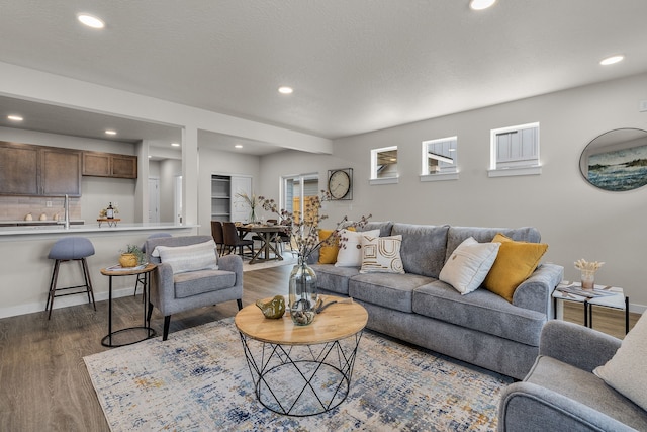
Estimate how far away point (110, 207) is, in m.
4.244
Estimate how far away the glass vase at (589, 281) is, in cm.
226.6
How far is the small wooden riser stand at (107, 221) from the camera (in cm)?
428.9
